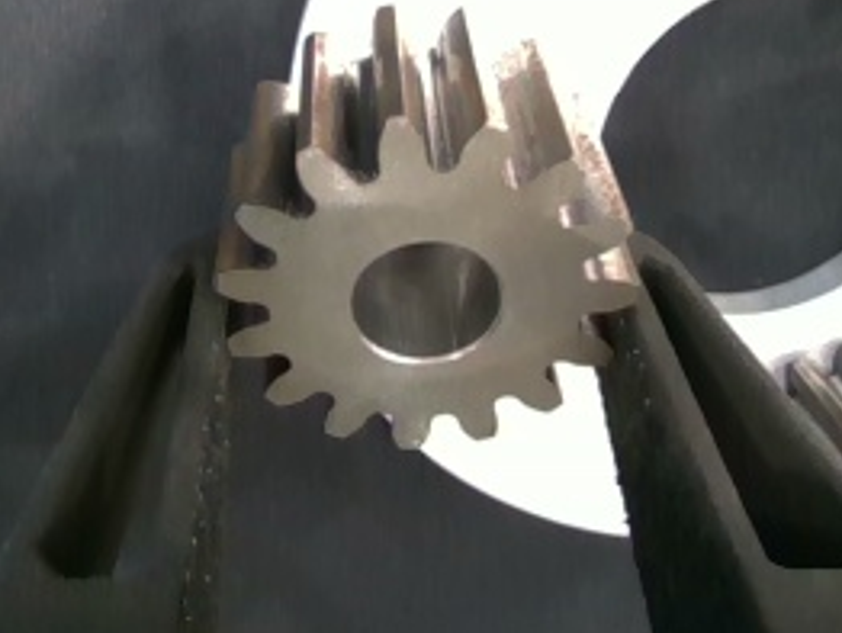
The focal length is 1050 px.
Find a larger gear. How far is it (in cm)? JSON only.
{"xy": [464, 200], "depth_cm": 9.7}
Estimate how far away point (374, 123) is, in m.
0.101
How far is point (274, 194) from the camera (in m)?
0.101
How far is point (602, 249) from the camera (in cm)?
10.0
